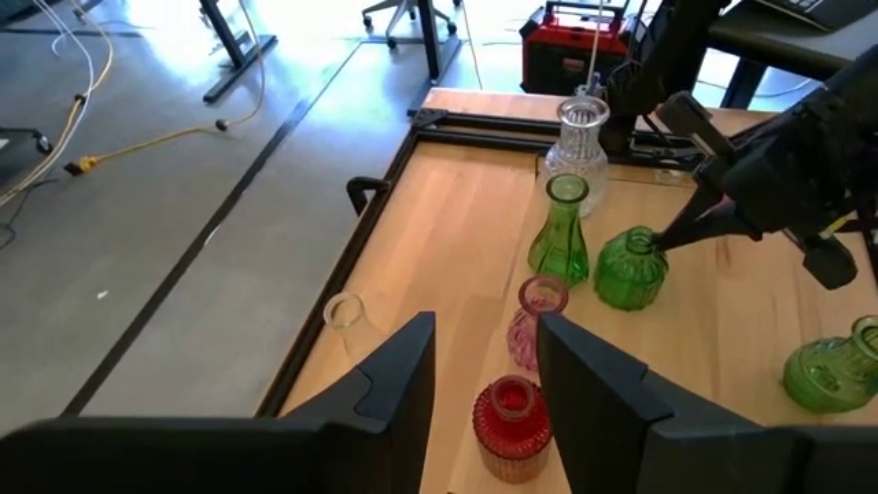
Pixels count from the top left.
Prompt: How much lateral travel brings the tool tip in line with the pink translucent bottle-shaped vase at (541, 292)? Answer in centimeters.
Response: 6.6 centimeters right, more or less.

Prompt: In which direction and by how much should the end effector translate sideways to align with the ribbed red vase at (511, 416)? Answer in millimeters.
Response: It's 35 millimeters right.

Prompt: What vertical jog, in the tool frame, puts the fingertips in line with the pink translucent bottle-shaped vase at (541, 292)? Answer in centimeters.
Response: You'd move 9.5 centimeters down.

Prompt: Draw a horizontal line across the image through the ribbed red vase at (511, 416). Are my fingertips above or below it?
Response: The fingertips appear above the ribbed red vase at (511, 416) in the image.

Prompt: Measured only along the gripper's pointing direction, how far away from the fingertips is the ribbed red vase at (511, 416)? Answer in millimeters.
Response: 144 millimeters more.

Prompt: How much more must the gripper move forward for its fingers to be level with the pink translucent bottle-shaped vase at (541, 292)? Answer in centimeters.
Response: That'd be 22.2 centimeters.

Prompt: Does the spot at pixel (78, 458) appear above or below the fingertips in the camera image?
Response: The spot at pixel (78, 458) appears below the fingertips in the camera image.

